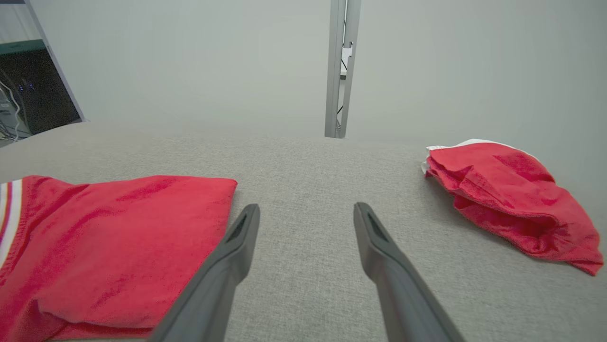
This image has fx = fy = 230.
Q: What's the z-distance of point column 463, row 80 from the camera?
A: Approx. 59.0 cm
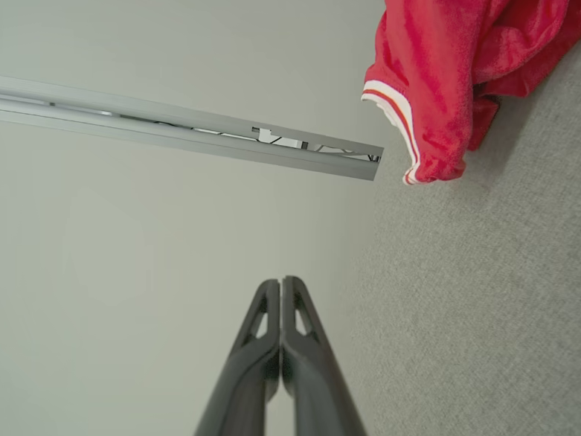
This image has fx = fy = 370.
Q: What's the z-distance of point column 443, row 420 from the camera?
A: Approx. 21.0 cm
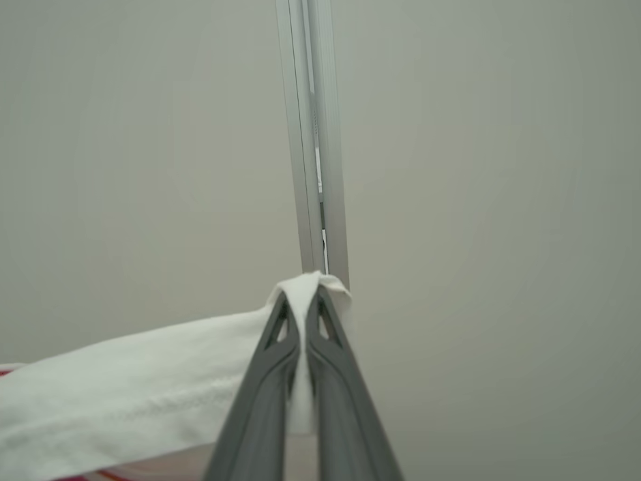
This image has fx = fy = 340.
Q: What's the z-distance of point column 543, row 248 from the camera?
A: Approx. 48.1 cm
